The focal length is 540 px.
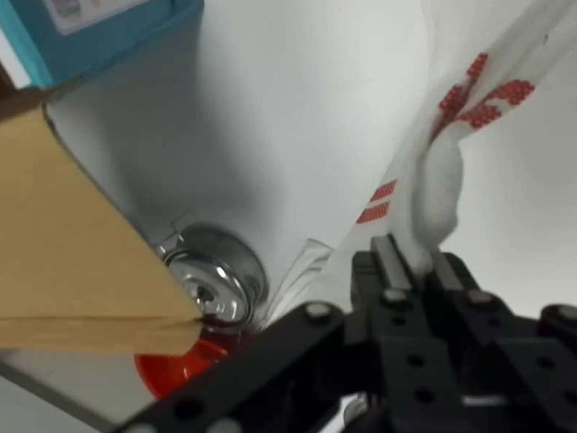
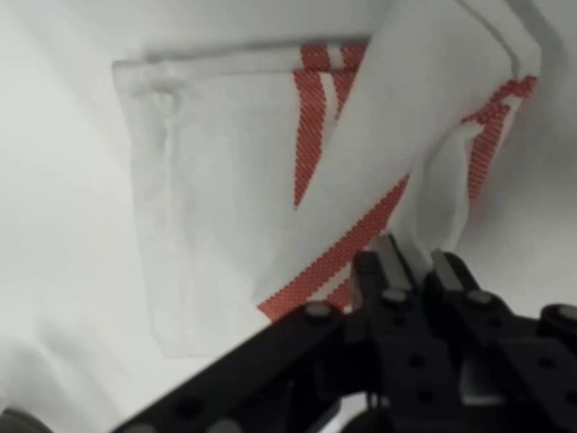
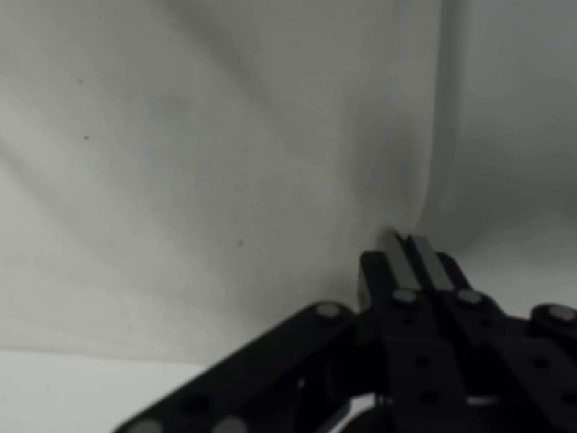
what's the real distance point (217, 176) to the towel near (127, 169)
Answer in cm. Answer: My estimate is 3.0 cm.
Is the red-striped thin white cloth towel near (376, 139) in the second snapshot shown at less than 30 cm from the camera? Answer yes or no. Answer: Yes
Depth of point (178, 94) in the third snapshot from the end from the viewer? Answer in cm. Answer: Point (178, 94) in the third snapshot from the end sits about 42.5 cm away.
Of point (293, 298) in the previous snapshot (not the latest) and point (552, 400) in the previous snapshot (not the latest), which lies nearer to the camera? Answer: Point (552, 400) in the previous snapshot (not the latest), I think.
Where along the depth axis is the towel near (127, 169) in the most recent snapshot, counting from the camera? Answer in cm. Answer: It's roughly 17.8 cm from the lens.
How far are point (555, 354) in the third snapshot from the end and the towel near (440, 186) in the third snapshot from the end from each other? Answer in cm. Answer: Roughly 6.8 cm.
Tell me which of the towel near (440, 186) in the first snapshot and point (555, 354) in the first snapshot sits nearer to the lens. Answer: Going with point (555, 354) in the first snapshot.
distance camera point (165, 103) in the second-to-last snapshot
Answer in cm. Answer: Its depth is about 21.7 cm.
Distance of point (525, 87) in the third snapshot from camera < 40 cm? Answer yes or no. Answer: Yes
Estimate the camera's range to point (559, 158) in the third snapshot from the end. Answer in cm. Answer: Roughly 33.1 cm.
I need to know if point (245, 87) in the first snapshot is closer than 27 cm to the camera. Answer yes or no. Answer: No
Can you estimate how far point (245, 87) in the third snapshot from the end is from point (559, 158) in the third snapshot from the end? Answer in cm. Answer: They're about 21.9 cm apart.
